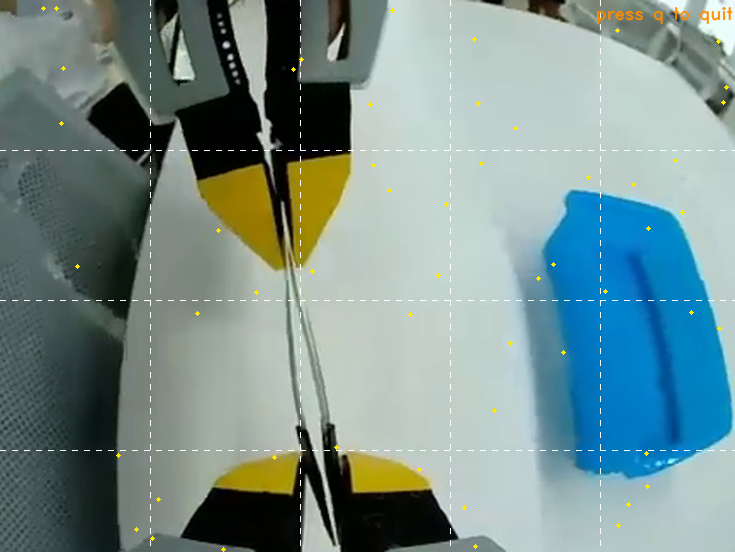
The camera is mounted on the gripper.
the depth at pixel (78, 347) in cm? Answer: 17.2
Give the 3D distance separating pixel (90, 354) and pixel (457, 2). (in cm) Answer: 73.7
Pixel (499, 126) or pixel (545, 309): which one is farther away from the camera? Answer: pixel (499, 126)
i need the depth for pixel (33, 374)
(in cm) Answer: 13.5
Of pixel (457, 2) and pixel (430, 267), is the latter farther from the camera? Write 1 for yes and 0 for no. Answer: 0
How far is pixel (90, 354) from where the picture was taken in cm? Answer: 17.9
